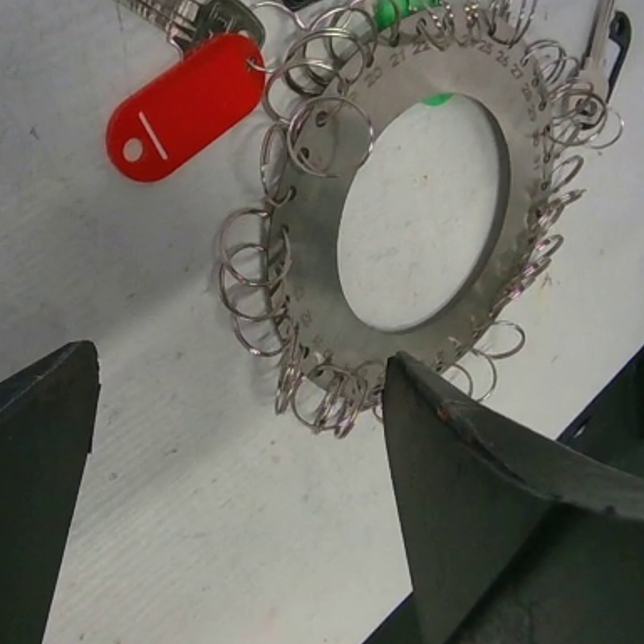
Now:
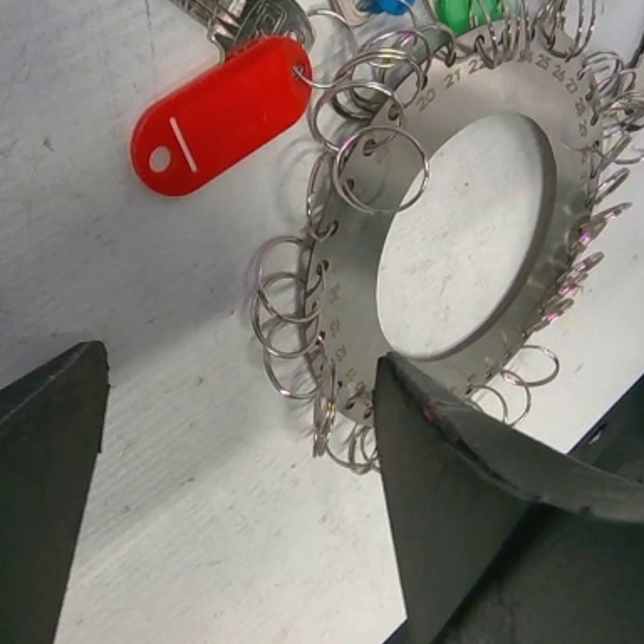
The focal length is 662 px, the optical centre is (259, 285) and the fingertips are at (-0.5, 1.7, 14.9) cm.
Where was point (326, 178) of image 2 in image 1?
[282, 149]
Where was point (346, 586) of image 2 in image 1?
[332, 567]
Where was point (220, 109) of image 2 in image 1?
[183, 100]
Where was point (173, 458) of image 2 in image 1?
[156, 429]
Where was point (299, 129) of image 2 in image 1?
[255, 114]
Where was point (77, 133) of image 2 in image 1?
[60, 123]
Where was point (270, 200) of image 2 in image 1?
[232, 177]
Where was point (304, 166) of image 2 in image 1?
[259, 141]
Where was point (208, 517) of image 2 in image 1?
[193, 489]
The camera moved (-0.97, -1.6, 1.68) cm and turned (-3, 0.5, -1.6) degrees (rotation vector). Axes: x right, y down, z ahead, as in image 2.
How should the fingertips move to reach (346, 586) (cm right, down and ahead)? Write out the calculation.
Match in image 1: (332, 567)
Lens distortion: small
With the camera's turn undone = (332, 567) rotated by (3, -0.5, 1.6) degrees = (317, 528)
Shift in y = 528 - 586 = -58 px
Pixels from centre = 528 - 285 = 243 px
Depth = (focal length × move down - pixels from centre × move ahead) / shift = (662 × (-1.6) - 243 × 1.68) / (-58) = (-1059.2 - 408.24) / (-58) = -1467.44 / (-58) = 25.3 cm
Right of the camera = (x - centre x) × depth / focal length = (346 - 259) × 25.3 / 662 = 3.3 cm
Down from the camera = (y - centre y) × depth / focal length = (586 - 285) × 25.3 / 662 = 11.5 cm
From the fingertips = (right, down, depth) - fingertips = (3.3, 11.5, 25.3) - (-0.5, 1.7, 14.9) = (3.8, 9.8, 10.4) cm
Between the fingers? no
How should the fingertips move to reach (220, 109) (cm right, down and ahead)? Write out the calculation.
Match in image 1: (183, 100)
Lens distortion: small
With the camera's turn undone = (183, 100) rotated by (3, -0.5, 1.6) degrees = (182, 60)
Shift in y = 60 - 109 = -49 px
Pixels from centre = 60 - 285 = -225 px
Depth = (focal length × move down - pixels from centre × move ahead) / shift = (662 × (-1.6) - (-225) × 1.68) / (-49) = (-1059.2 - (-378)) / (-49) = -681.2 / (-49) = 13.9 cm
Right of the camera = (x - centre x) × depth / focal length = (220 - 259) × 13.9 / 662 = -0.8 cm
Down from the camera = (y - centre y) × depth / focal length = (109 - 285) × 13.9 / 662 = -3.7 cm
From the fingertips = (right, down, depth) - fingertips = (-0.8, -3.7, 13.9) - (-0.5, 1.7, 14.9) = (-0.3, -5.4, -1.0) cm
Between the fingers? no
